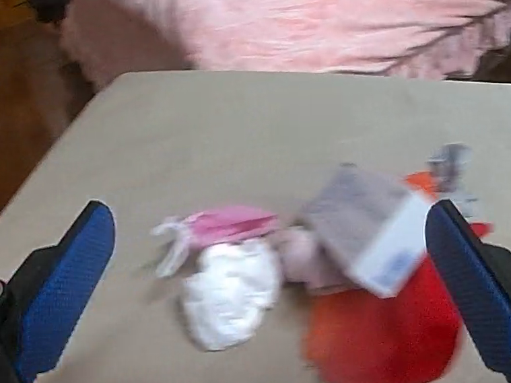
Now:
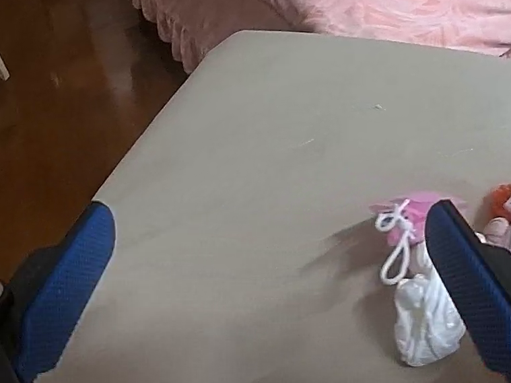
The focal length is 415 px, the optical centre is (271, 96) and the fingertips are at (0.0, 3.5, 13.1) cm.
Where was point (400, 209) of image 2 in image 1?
[188, 220]
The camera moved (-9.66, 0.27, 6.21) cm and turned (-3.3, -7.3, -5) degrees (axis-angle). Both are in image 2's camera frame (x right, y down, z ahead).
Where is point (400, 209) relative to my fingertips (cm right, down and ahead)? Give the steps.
In image 1: (188, 220)
Lens distortion: too large to triangulate
Depth ≈ 21.0 cm
Right of the camera ≈ 6.9 cm
Down from the camera ≈ 6.1 cm
Offset = (right, down, depth) − fingertips = (6.9, 6.1, 21.0) − (0.0, 3.5, 13.1) = (6.9, 2.6, 7.9) cm
If I closed now, would that point be between the fingertips? no
